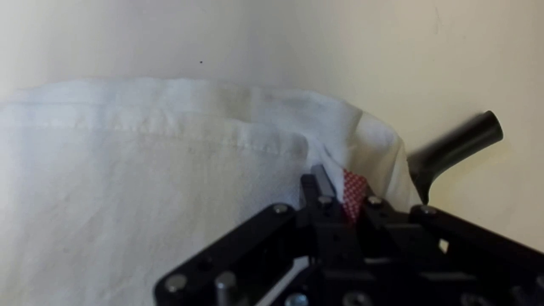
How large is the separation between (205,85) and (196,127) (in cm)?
2.5

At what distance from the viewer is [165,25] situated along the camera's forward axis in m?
0.226

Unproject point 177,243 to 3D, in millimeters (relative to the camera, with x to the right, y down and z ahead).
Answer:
(-50, 47, 164)

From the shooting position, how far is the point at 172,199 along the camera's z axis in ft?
0.551

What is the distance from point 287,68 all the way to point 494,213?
27.1 cm

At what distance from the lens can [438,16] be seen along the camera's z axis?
315mm

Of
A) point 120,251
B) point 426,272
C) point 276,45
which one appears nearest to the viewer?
point 426,272

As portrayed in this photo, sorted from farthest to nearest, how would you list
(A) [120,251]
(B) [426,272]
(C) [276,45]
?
(C) [276,45] > (A) [120,251] > (B) [426,272]

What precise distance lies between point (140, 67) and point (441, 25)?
0.288 metres

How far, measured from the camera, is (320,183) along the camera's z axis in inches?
5.90

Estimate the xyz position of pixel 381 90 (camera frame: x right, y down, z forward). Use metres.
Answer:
(0.101, -0.059, 0.288)

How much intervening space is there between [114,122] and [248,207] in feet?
0.286

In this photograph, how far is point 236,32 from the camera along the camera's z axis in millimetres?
244

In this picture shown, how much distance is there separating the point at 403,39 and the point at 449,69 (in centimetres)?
6.2

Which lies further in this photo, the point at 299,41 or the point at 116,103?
the point at 299,41

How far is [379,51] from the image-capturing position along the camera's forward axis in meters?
0.289

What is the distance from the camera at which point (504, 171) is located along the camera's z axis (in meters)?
0.340

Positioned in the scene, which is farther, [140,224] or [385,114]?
[385,114]

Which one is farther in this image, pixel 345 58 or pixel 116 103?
pixel 345 58

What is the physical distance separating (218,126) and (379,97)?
0.176m

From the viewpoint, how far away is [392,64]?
0.964ft

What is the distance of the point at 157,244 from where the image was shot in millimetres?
164

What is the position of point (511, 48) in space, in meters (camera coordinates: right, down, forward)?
(0.267, -0.119, 0.349)
